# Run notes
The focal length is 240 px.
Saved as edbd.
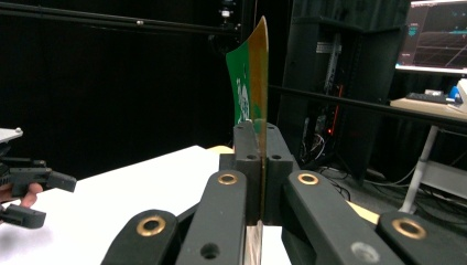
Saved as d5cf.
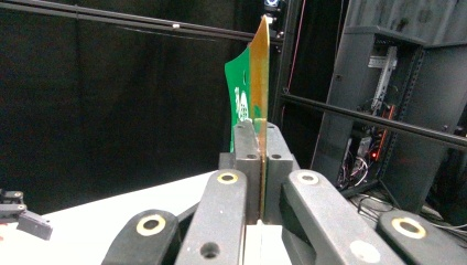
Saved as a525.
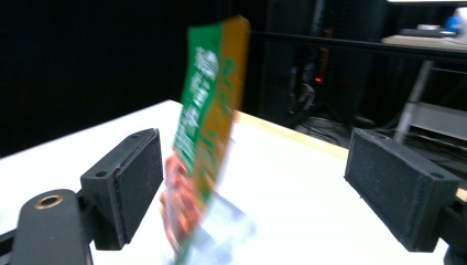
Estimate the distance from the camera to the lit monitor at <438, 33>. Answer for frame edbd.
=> 1.22 m
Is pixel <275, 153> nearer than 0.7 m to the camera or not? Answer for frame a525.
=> yes
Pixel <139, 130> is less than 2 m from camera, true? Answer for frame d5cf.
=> yes
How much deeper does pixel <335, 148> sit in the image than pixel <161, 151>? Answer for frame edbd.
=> 0.57 m
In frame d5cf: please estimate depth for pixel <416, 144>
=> 1.44 m
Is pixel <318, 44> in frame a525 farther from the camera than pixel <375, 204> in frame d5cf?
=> no
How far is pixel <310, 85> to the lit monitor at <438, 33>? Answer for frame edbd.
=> 0.68 m
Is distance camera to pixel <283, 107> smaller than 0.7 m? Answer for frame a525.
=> no
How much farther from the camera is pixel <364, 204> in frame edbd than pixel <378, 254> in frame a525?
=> 1.35 m
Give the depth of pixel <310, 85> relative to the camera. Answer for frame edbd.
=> 1.59 m
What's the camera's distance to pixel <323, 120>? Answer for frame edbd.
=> 2.01 m
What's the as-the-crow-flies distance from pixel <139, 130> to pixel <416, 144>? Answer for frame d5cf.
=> 1.60 m
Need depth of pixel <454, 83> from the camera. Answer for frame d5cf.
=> 1.20 m
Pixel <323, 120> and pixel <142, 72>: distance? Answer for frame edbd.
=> 1.46 m
